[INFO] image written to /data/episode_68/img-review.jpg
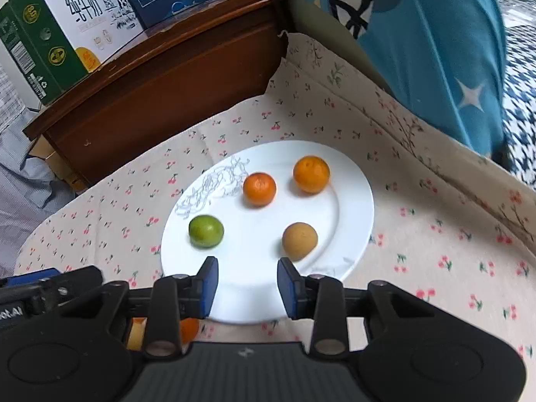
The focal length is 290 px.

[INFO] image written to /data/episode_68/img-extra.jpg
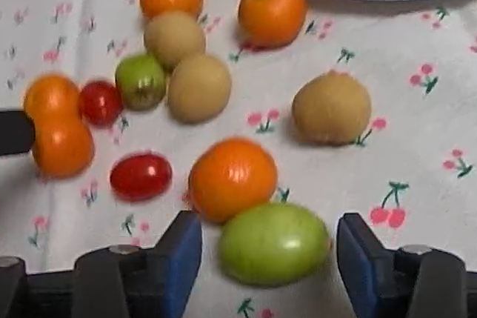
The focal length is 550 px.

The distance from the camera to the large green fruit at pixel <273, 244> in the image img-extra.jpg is 16.8cm.
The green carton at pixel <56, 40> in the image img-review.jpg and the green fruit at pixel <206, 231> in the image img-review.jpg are 35.7cm apart.
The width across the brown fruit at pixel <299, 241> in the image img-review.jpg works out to 2.8cm.
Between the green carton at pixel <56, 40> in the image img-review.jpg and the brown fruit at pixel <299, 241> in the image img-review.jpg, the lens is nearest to the brown fruit.
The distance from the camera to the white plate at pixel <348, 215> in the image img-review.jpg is 22.4cm.
